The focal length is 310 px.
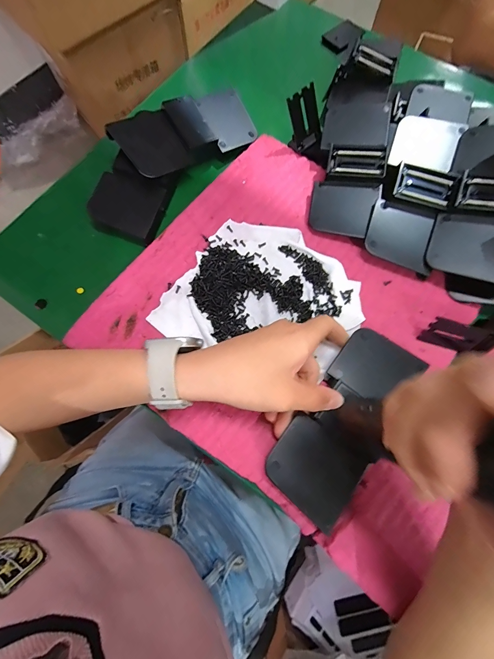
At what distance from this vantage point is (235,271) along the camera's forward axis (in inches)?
12.06

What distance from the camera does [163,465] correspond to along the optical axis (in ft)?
1.507

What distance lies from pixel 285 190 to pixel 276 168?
1.33 inches

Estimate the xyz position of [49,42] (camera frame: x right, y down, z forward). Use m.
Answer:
(-0.672, -0.979, 1.040)

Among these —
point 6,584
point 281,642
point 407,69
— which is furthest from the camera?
point 281,642

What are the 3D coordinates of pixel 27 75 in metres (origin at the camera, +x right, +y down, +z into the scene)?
(-0.927, -1.075, 1.290)

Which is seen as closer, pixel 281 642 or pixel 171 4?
pixel 281 642

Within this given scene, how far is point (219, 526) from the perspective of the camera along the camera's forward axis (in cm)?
39.5

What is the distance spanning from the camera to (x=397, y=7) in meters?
1.021

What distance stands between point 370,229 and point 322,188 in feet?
0.243

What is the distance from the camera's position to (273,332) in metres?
0.231

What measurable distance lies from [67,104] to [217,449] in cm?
171.6

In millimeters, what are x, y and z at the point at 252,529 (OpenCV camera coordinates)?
(8, 289, 442)

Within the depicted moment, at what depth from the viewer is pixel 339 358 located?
0.274m

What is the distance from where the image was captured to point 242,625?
35.0 cm

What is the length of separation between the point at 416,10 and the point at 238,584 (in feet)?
5.273

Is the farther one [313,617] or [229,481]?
[313,617]

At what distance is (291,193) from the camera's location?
1.150 ft

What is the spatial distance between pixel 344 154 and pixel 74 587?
45.0cm

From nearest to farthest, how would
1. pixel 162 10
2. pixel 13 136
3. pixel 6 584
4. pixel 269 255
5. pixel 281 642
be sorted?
pixel 6 584, pixel 269 255, pixel 281 642, pixel 162 10, pixel 13 136

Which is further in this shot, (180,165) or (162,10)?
(162,10)

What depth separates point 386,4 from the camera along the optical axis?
3.381ft

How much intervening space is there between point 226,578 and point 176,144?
1.635 feet
